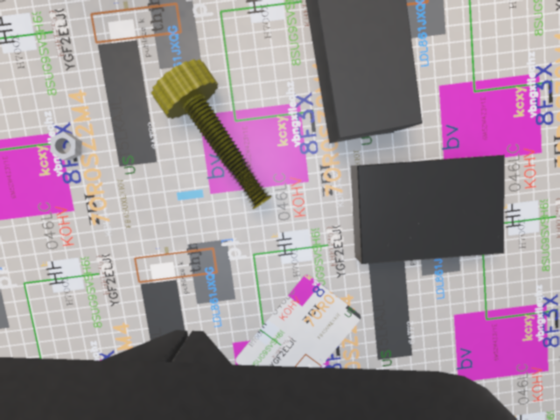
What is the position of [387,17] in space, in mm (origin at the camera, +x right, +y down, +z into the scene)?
(61, -110, 194)

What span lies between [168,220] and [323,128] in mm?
127

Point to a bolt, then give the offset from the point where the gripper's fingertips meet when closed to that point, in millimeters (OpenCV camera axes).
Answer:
(190, 98), offset (-29, -108, 110)

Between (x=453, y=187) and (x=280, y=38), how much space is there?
0.497 feet

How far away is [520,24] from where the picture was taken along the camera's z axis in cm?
23.2

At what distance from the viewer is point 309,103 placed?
235mm

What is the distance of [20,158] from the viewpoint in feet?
0.774

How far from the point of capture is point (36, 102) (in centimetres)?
23.2

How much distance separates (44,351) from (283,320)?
178mm

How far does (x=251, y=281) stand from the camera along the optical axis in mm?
249

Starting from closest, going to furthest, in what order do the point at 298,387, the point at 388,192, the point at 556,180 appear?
1. the point at 298,387
2. the point at 388,192
3. the point at 556,180

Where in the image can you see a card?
(302, 328)

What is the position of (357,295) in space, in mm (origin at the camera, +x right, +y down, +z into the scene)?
(57, 63, 252)

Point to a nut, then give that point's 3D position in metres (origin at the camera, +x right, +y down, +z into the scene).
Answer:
(59, 146), at (-0.150, -0.043, 0.231)

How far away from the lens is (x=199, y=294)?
0.250 meters

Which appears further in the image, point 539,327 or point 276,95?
point 539,327

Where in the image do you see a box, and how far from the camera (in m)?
[429, 209], 0.225 m

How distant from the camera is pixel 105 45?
0.228 metres

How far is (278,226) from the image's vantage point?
24.5 cm

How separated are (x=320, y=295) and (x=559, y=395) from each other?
8.04 inches

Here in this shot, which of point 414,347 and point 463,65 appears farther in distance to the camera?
point 414,347
